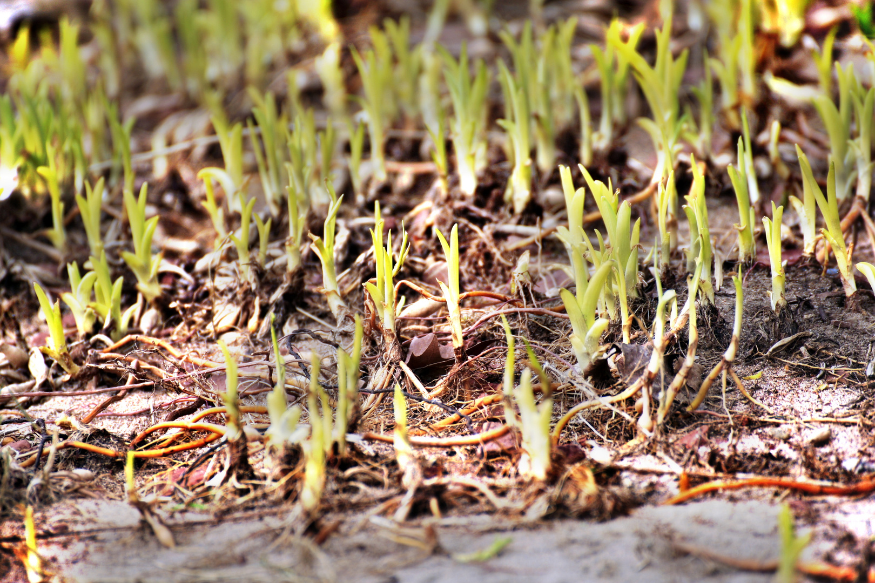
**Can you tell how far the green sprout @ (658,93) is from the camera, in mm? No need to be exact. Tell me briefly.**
I'd say 578 mm.

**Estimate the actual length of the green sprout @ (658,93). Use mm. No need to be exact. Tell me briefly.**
About 95 mm.

